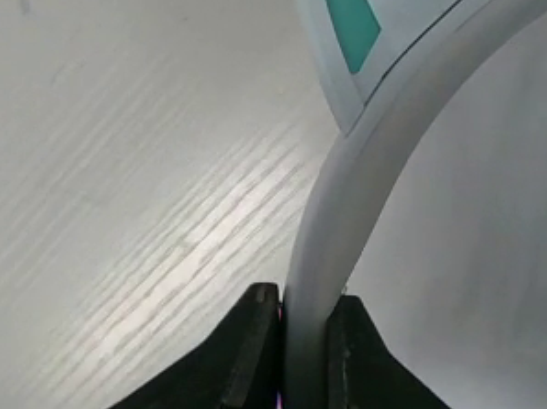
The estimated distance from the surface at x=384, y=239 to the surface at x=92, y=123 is 4 inches.
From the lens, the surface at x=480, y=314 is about 9 inches away.
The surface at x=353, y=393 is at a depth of 4 inches.
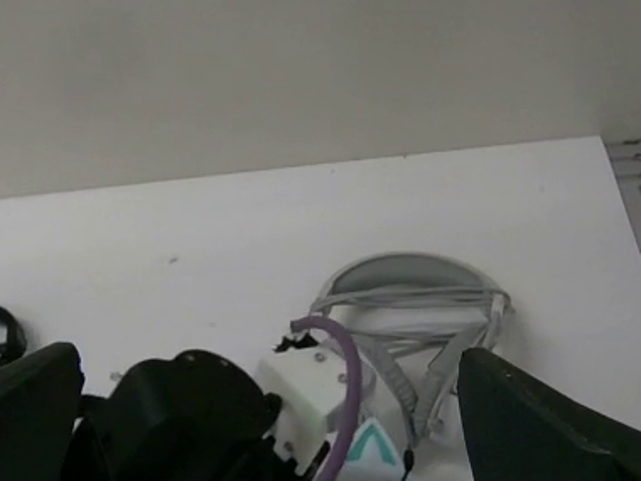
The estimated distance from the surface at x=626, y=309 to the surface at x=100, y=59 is 25 inches.
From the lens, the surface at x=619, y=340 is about 25 inches away.
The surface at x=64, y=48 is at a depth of 29 inches.
